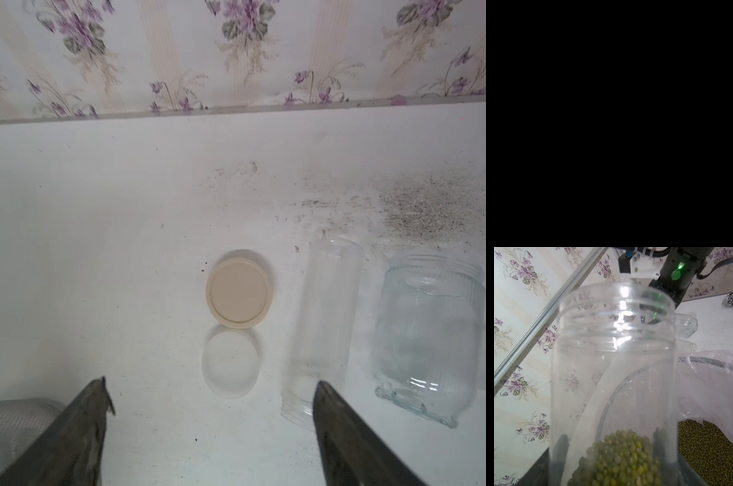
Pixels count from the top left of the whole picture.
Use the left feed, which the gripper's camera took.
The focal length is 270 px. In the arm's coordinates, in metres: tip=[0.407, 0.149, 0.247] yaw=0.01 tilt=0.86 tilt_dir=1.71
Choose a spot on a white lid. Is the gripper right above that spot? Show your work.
White lid: at (230, 364)
Where the gripper would land: (239, 373)
Gap right in the picture ≈ -0.009 m
Gap up in the picture ≈ 0.009 m
Picture right, in the arm's axes = (cos(yaw), sin(yaw)) = (cos(0.01), sin(0.01)) = (1.000, 0.010)
Picture up, in the arm's axes = (-sin(yaw), cos(yaw)) = (-0.010, 1.000)
Move = gap right * picture right + gap up * picture up = -0.009 * (1.000, 0.010) + 0.009 * (-0.010, 1.000) = (-0.009, 0.009) m
Target = tip + move = (0.407, 0.149) + (-0.009, 0.009) = (0.398, 0.158) m
Length of the move = sqrt((-0.009)^2 + 0.009^2) = 0.013 m
Lined up (within 0.02 m)? 0.013 < 0.02, so yes
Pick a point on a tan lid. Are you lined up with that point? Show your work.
Tan lid: at (239, 292)
Where the gripper would land: (239, 373)
Gap right in the picture ≈ 0.003 m
Gap up in the picture ≈ 0.085 m
Picture right, in the arm's axes = (cos(yaw), sin(yaw)) = (cos(0.01), sin(0.01)) = (1.000, 0.010)
Picture up, in the arm's axes = (-sin(yaw), cos(yaw)) = (-0.010, 1.000)
Move = gap right * picture right + gap up * picture up = 0.003 * (1.000, 0.010) + 0.085 * (-0.010, 1.000) = (0.002, 0.085) m
Target = tip + move = (0.407, 0.149) + (0.002, 0.085) = (0.409, 0.234) m
Length of the move = sqrt(0.002^2 + 0.085^2) = 0.085 m
Lined up (within 0.02 m)? 0.085 >= 0.02, so no
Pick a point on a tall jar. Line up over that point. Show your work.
Tall jar: at (328, 328)
Where the gripper would land: (239, 373)
Gap right in the picture ≈ 0.104 m
Gap up in the picture ≈ 0.046 m
Picture right, in the arm's axes = (cos(yaw), sin(yaw)) = (cos(0.01), sin(0.01)) = (1.000, 0.010)
Picture up, in the arm's axes = (-sin(yaw), cos(yaw)) = (-0.010, 1.000)
Move = gap right * picture right + gap up * picture up = 0.104 * (1.000, 0.010) + 0.046 * (-0.010, 1.000) = (0.104, 0.047) m
Target = tip + move = (0.407, 0.149) + (0.104, 0.047) = (0.511, 0.196) m
Length of the move = sqrt(0.104^2 + 0.047^2) = 0.114 m
Lined up before moving (within 0.02 m)? 0.114 >= 0.02, so no
